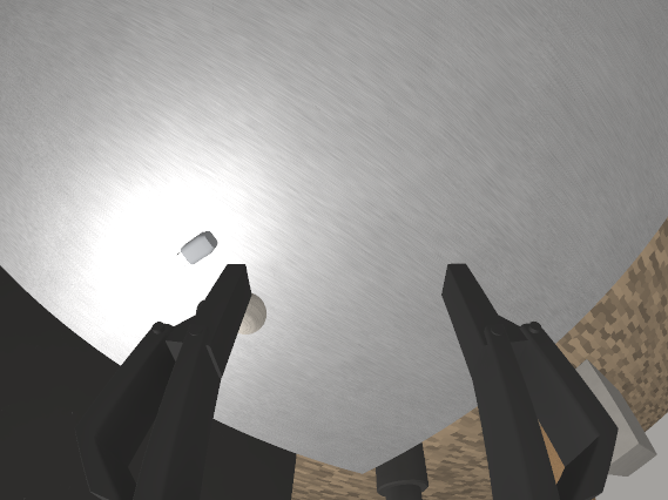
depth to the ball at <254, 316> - 25.1 cm.
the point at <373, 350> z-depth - 30.3 cm.
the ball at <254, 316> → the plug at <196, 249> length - 7.1 cm.
